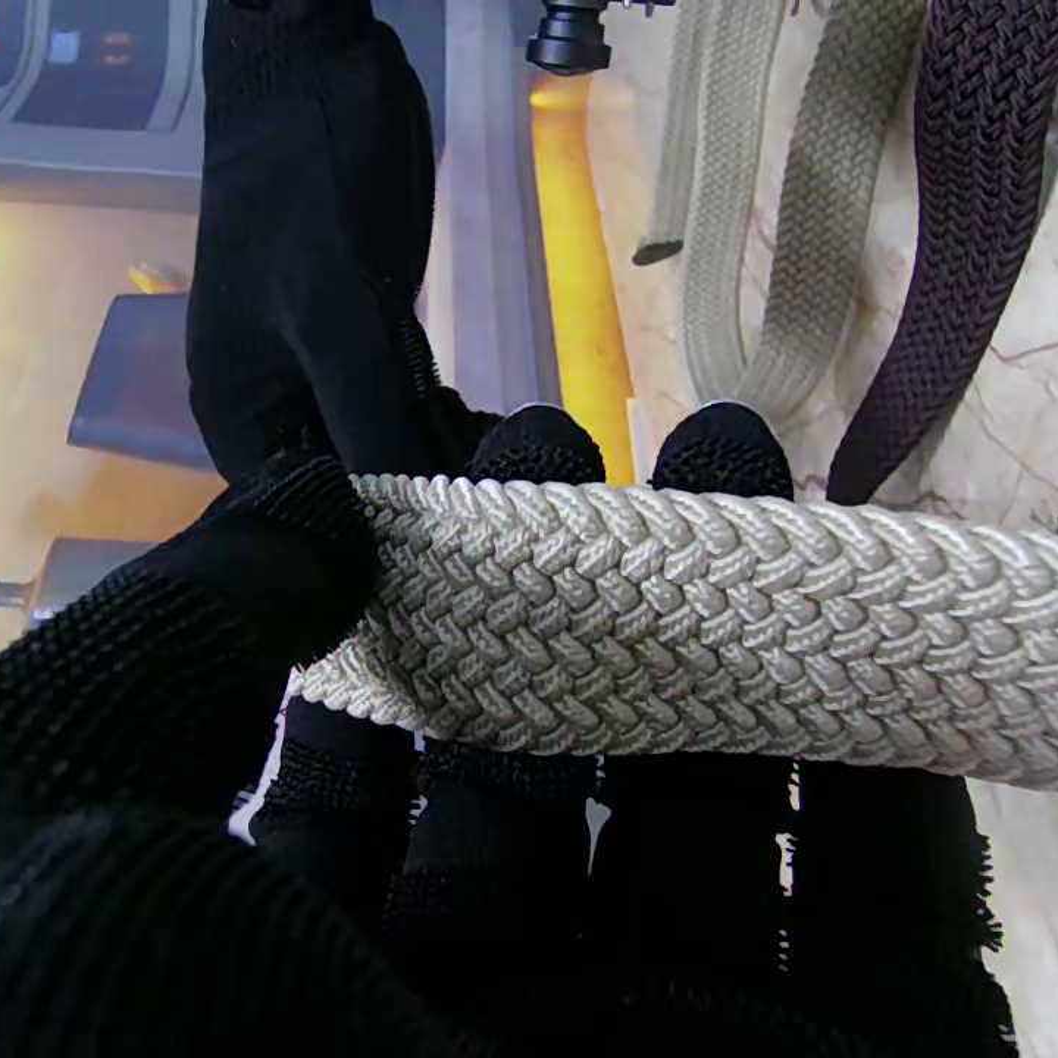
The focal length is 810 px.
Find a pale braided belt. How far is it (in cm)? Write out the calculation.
Position in the image: (607, 619)
Opposite edges: (875, 763), (919, 516)
Size in the image = sqrt((919 - 875)**2 + (763 - 516)**2) = 251 px
Real size ~ 3.1 cm
Distance from the camera = focal length * real size / size in the image = 810 * 3.1 / 251 = 10.0 cm
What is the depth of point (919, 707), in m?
0.10
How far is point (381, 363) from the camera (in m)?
0.16
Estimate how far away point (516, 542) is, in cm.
9.9
